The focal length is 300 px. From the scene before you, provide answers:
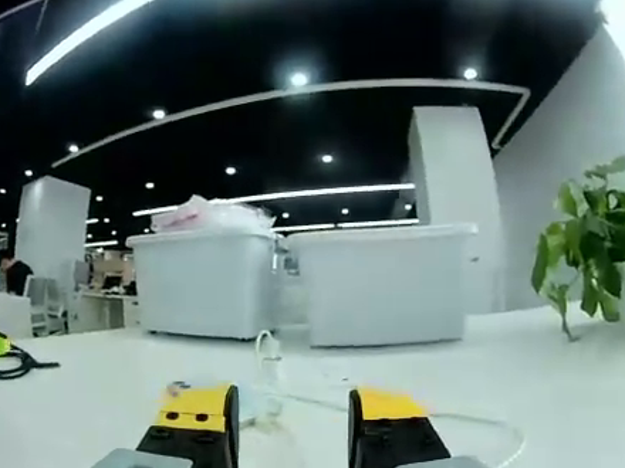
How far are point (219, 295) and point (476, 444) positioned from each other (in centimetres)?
64.0

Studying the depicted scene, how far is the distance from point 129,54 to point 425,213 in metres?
3.388

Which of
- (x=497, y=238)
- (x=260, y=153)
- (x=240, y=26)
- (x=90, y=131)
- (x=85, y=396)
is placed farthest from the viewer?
(x=260, y=153)

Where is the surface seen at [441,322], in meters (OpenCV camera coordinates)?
(0.270, 0.183, 0.569)

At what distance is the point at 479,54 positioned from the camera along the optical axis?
7.372ft

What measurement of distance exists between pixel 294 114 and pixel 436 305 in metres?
3.438

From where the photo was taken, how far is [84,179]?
13.959ft

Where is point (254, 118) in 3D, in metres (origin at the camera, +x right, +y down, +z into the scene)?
(-0.721, -1.482, 3.585)

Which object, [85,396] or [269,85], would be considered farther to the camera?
[269,85]

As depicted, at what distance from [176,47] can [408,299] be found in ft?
9.581

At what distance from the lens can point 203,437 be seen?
0.064 metres

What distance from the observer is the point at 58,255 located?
3512mm

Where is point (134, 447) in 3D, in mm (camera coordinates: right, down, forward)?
(-147, 176, 168)

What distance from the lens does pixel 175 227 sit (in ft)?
2.577

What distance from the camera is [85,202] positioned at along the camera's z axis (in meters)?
4.228

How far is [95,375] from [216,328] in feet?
1.249

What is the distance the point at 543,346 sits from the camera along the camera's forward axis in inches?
15.34

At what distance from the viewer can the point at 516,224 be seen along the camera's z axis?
3.345 meters

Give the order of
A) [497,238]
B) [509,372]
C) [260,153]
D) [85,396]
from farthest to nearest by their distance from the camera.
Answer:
[260,153]
[497,238]
[509,372]
[85,396]

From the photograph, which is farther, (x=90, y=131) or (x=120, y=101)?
(x=90, y=131)

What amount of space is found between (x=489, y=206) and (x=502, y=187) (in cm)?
171.0

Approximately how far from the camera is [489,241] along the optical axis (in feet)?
8.164

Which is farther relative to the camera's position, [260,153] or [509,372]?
[260,153]
